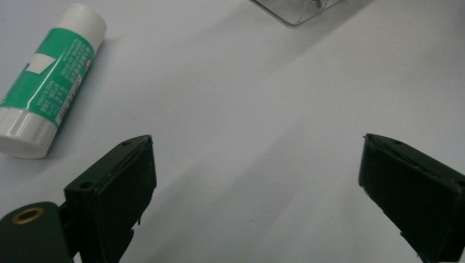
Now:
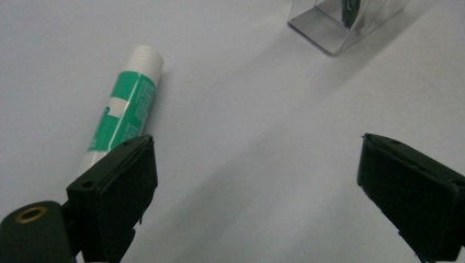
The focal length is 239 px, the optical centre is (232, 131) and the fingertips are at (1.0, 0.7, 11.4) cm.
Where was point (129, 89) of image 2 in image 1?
[61, 48]
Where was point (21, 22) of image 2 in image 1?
out of view
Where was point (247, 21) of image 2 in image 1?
out of view
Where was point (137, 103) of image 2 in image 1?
[65, 61]
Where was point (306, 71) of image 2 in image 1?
[264, 41]
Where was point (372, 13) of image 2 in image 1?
out of view
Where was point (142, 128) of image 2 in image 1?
[72, 91]
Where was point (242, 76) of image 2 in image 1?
[196, 44]
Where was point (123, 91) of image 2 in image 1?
[52, 49]
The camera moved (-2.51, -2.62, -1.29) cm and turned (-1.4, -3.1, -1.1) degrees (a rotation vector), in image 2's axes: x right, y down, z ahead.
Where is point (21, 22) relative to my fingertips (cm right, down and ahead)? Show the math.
In image 1: out of view, so can't triangulate
Estimated depth: about 20.5 cm
Right of the camera: about -18.3 cm
Down from the camera: about -9.5 cm
From the fingertips = (right, down, depth) - fingertips = (-18.3, -9.5, 20.5) - (1.0, 0.7, 11.4) = (-19.3, -10.2, 9.1) cm
Between the fingers? no
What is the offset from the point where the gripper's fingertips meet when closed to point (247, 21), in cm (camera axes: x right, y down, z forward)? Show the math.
In image 1: out of view, so can't triangulate
Estimated depth: about 22.5 cm
Right of the camera = (x - centre x) * depth / focal length = (247 - 232) * 22.5 / 239 = 1.4 cm
Down from the camera = (y - centre y) * depth / focal length = (21 - 131) * 22.5 / 239 = -10.4 cm
From the fingertips = (right, down, depth) - fingertips = (1.4, -10.4, 22.5) - (1.0, 0.7, 11.4) = (0.4, -11.1, 11.1) cm
Between the fingers? no
